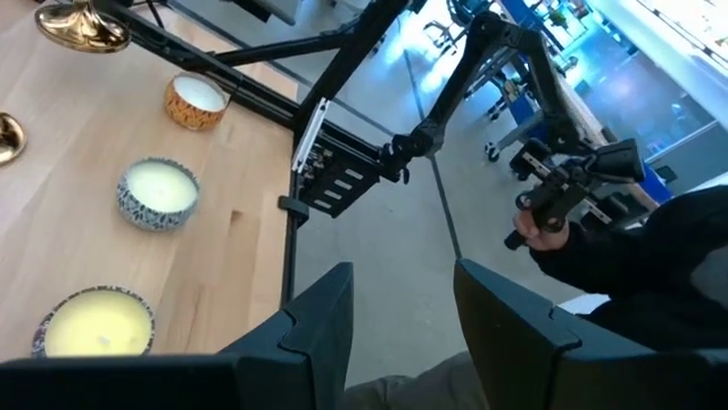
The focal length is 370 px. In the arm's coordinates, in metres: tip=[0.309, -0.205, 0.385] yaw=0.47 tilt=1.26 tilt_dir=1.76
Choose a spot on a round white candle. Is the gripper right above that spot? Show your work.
Round white candle: at (163, 188)
Going straight down, the gripper lands: below the image
Gap right in the image ≈ -0.067 m
Gap up in the image ≈ 0.173 m
Image right, in the arm's axes = (cos(yaw), sin(yaw)) = (cos(0.47), sin(0.47)) = (0.892, 0.453)
Image up, in the arm's axes = (-sin(yaw), cos(yaw)) = (-0.453, 0.892)
Move = gap right · image right + gap up · image up = -0.067 · (0.892, 0.453) + 0.173 · (-0.453, 0.892) = (-0.138, 0.124) m
Goal = tip + move = (0.309, -0.205) + (-0.138, 0.124) = (0.171, -0.081) m
Length of the move = √((-0.138)² + 0.124²) = 0.186 m
Lined up (within 0.02 m)? 0.186 ≥ 0.02, so no
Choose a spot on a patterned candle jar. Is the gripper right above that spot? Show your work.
Patterned candle jar: at (196, 106)
Going straight down, the gripper lands: below the image
Gap right in the image ≈ -0.081 m
Gap up in the image ≈ 0.290 m
Image right, in the arm's axes = (cos(yaw), sin(yaw)) = (cos(0.47), sin(0.47)) = (0.892, 0.453)
Image up, in the arm's axes = (-sin(yaw), cos(yaw)) = (-0.453, 0.892)
Move = gap right · image right + gap up · image up = -0.081 · (0.892, 0.453) + 0.290 · (-0.453, 0.892) = (-0.204, 0.222) m
Goal = tip + move = (0.309, -0.205) + (-0.204, 0.222) = (0.105, 0.017) m
Length of the move = √((-0.204)² + 0.222²) = 0.301 m
Lined up (within 0.02 m)? 0.301 ≥ 0.02, so no
